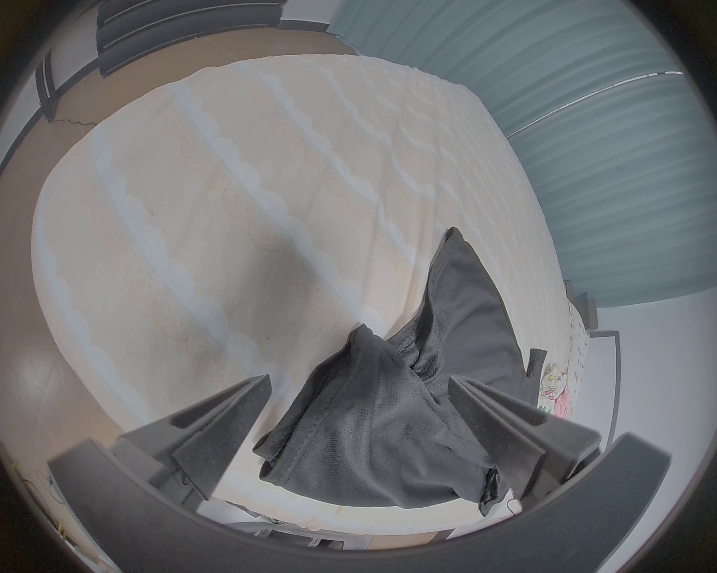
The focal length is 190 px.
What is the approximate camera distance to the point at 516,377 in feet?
0.934

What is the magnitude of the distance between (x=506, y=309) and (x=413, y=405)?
0.881 ft

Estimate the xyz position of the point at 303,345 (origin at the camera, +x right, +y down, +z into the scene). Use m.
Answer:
(-0.035, 0.038, 0.121)

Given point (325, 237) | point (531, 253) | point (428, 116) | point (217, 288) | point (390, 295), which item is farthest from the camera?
point (531, 253)

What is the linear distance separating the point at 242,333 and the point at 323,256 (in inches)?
2.92

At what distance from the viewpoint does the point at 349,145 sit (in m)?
0.165

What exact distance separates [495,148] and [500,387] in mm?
708

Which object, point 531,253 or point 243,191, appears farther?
point 531,253

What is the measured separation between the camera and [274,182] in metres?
0.125

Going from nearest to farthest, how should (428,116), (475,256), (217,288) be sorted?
(217,288)
(475,256)
(428,116)

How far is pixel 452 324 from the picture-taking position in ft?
0.608

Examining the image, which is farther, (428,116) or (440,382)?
(428,116)

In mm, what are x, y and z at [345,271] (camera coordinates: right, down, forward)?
(-9, -11, 144)

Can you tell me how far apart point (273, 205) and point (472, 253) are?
0.224m

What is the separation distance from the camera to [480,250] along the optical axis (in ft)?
0.835

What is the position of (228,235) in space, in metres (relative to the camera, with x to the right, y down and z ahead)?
(-0.081, -0.032, 0.106)

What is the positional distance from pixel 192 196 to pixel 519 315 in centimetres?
49.9

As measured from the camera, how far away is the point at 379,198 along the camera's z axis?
0.172 meters

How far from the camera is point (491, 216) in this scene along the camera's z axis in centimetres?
30.4

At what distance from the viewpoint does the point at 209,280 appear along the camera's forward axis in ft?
0.321

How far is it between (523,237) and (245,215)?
0.609 metres

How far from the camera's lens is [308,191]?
0.138 meters

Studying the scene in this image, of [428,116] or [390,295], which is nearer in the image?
[390,295]
